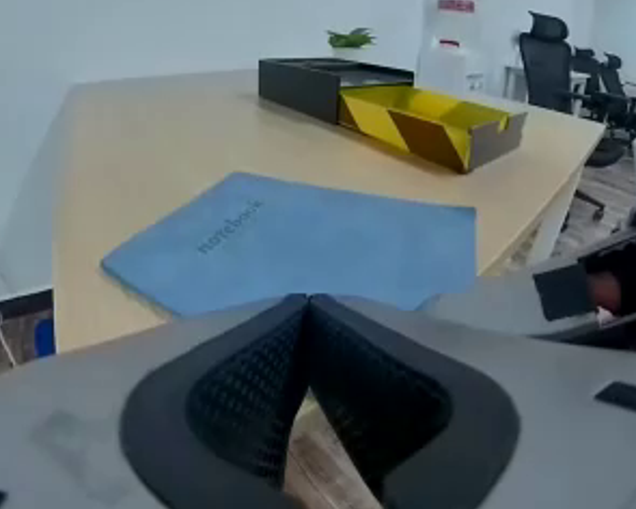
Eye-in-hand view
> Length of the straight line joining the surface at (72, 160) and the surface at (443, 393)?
0.403 m
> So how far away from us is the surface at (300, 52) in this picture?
1.037 m
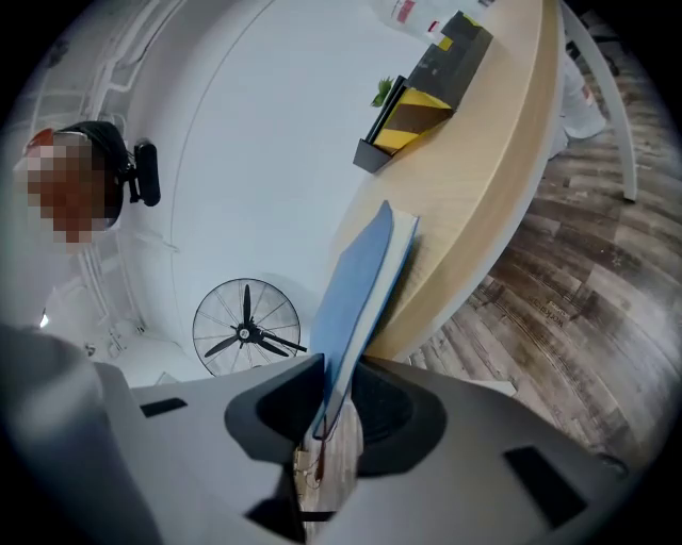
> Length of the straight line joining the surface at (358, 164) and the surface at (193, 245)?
1.401 m
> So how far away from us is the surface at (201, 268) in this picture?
1.141 m
